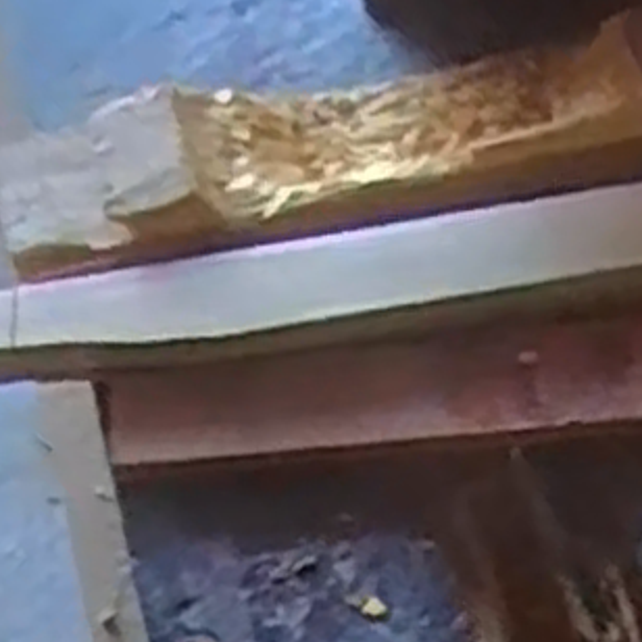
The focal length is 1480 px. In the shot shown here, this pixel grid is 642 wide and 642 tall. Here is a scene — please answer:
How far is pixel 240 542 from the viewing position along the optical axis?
0.679 m

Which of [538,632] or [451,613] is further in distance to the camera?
[538,632]

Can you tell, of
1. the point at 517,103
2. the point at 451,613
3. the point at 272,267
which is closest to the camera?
the point at 451,613

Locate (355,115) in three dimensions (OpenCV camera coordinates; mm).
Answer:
(19, -111, 812)

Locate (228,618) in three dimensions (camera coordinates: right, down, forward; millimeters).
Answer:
(-42, 134, 661)

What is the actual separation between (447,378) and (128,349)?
0.510 ft

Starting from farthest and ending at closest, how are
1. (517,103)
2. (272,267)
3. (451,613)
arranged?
(517,103)
(272,267)
(451,613)

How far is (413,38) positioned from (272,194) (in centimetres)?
15.4

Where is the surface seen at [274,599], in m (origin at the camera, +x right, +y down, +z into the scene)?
(-0.021, 0.126, 0.665)

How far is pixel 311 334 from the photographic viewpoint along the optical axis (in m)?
0.724

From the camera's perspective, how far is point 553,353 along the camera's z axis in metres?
0.705

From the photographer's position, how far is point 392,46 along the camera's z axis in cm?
86.6

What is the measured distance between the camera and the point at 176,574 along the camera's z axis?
67.8 centimetres

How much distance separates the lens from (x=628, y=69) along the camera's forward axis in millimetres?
779

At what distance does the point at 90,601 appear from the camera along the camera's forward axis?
0.756 metres

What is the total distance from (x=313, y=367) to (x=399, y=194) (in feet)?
0.330

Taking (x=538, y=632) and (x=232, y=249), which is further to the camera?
(x=538, y=632)

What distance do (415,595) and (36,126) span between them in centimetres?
31.0

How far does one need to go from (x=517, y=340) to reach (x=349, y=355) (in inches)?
3.23

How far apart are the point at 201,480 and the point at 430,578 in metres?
0.118

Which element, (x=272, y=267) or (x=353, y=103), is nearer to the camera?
(x=272, y=267)

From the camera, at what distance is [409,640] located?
0.652m

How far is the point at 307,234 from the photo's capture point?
2.441 feet
